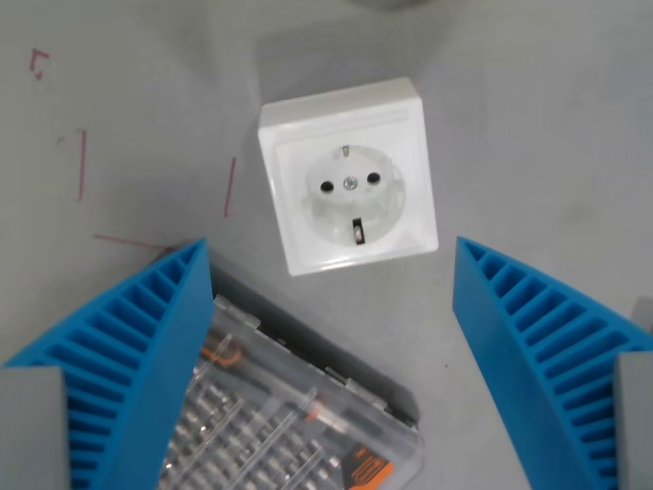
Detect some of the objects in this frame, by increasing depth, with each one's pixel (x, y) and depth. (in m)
- white power socket: [348, 169]; 0.246 m
- clear plastic screwdriver case: [255, 414]; 0.310 m

